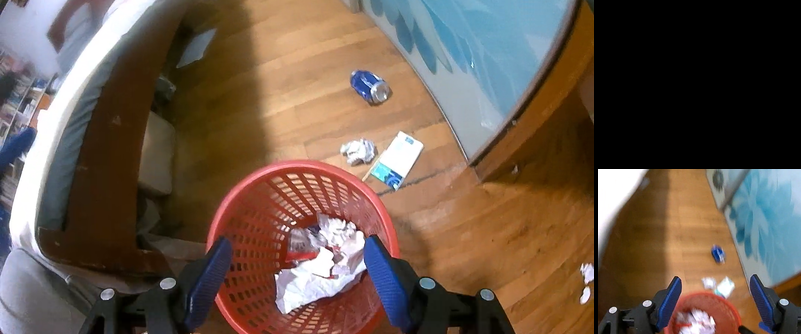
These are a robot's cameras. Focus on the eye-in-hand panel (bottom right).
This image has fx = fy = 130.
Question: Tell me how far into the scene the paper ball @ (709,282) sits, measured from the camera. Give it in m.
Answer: approximately 0.692m

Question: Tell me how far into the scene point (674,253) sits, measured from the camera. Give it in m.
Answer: approximately 0.755m

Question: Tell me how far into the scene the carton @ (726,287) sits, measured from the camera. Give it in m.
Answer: approximately 0.732m

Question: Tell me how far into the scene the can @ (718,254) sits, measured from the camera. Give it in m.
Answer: approximately 0.786m

